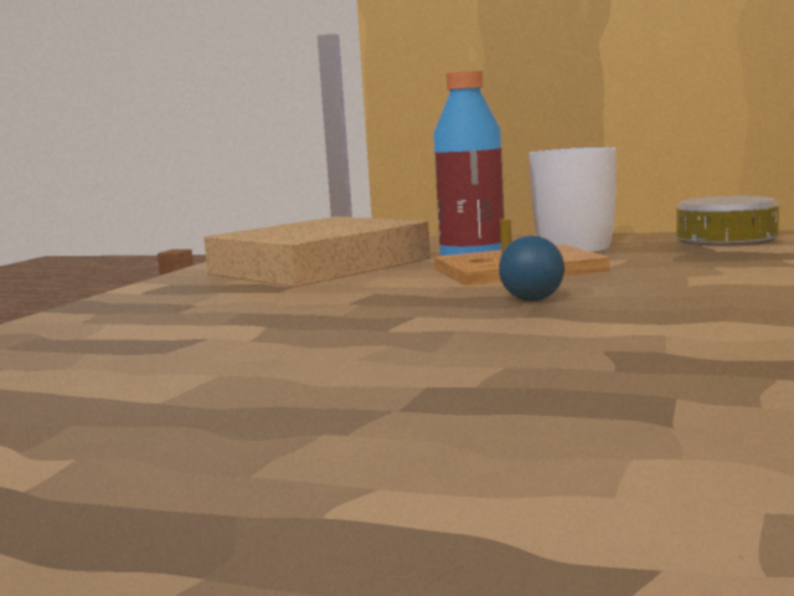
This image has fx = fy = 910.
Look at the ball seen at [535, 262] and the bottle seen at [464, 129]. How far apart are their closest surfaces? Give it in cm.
14.5 cm.

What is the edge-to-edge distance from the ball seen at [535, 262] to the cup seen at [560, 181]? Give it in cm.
17.8 cm.

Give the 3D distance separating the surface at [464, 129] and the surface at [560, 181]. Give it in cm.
9.8 cm.

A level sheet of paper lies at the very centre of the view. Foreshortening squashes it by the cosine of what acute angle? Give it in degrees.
79 degrees.

